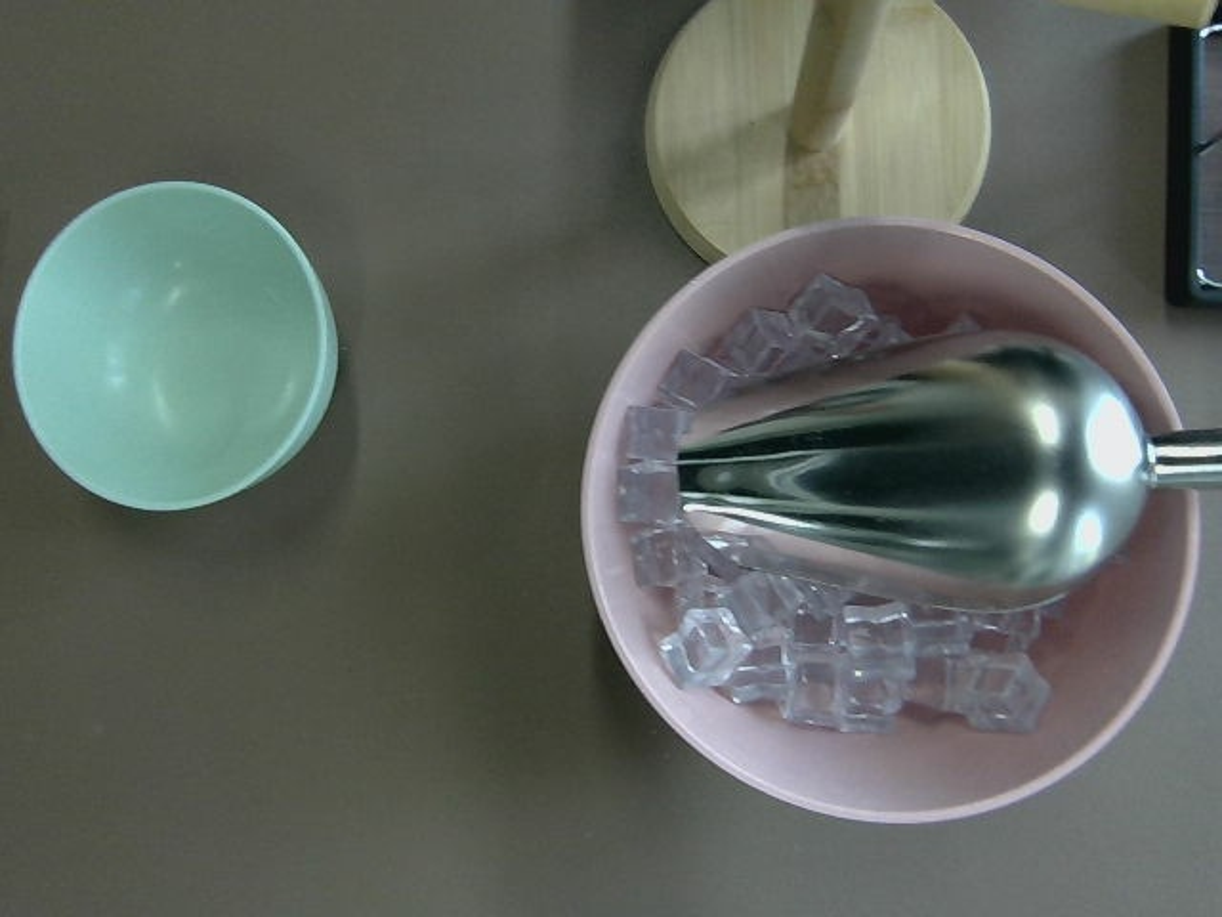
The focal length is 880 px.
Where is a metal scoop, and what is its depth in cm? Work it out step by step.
Location: (965, 469)
Edge pixels: (949, 337), (949, 606)
Size in pixels = 606 - 337 = 269 px
True size ≈ 9.1 cm
Depth = focal length × true size / size in pixels = 880 × 9.1 / 269 = 29.8 cm
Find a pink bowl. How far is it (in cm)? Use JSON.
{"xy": [927, 272], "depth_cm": 31.8}
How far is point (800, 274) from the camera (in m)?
0.33
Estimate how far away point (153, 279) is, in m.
0.40
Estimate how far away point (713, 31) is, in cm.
39.5
